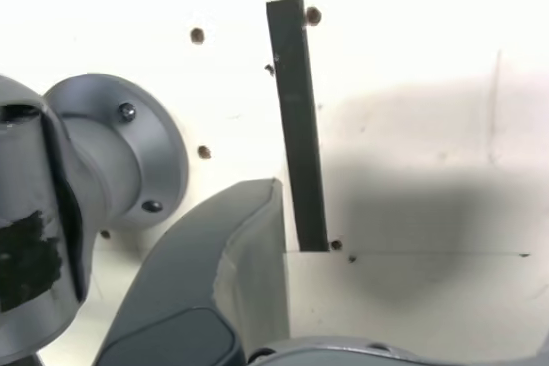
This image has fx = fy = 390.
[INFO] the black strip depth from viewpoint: 225 mm
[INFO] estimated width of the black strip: 19 mm
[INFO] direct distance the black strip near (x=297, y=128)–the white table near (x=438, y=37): 84 mm
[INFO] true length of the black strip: 149 mm
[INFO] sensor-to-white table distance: 189 mm
